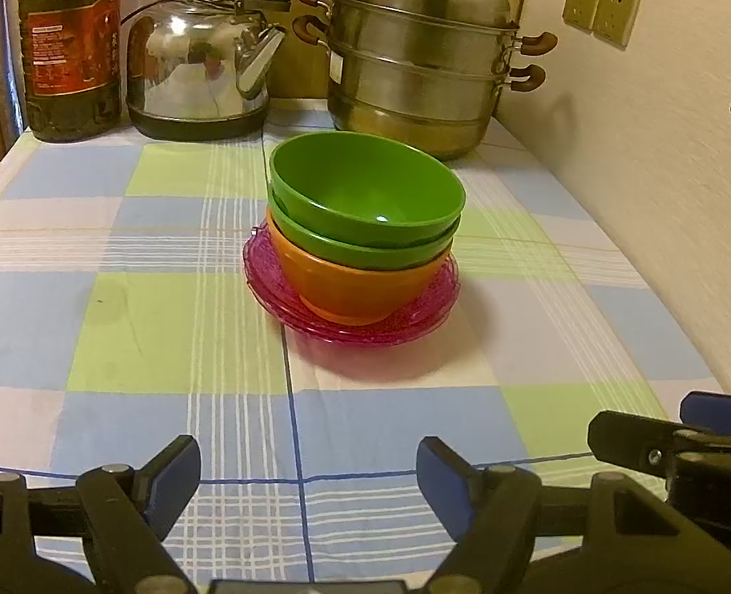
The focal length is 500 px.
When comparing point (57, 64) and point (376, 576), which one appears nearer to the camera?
point (376, 576)

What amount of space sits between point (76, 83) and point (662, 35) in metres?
0.80

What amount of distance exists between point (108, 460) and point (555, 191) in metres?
0.70

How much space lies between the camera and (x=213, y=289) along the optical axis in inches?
17.52

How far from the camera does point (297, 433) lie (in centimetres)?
34.5

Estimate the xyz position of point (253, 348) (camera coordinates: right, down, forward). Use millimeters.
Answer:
(-91, 42, 401)

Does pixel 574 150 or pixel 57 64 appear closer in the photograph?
pixel 57 64

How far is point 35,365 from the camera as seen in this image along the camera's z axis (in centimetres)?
33.6

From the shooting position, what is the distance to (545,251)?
587 mm

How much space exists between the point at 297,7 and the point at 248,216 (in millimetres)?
419

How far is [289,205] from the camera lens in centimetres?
33.6

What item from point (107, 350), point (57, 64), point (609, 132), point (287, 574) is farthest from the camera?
point (609, 132)

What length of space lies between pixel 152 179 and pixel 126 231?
4.61 inches

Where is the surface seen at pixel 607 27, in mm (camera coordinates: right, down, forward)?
(367, -397, 599)

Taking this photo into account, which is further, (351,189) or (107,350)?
(351,189)

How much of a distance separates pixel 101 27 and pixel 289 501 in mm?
655

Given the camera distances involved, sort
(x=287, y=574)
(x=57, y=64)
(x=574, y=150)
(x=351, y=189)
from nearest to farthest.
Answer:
(x=287, y=574)
(x=351, y=189)
(x=57, y=64)
(x=574, y=150)

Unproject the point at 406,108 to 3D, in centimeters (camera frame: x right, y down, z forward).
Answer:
(6.0, -25.5, 64.6)

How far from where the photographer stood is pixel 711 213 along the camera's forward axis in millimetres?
478

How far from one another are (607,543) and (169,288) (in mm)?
432

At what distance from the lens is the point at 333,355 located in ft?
1.34

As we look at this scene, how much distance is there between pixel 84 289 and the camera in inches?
16.27

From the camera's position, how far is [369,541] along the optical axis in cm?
29.0
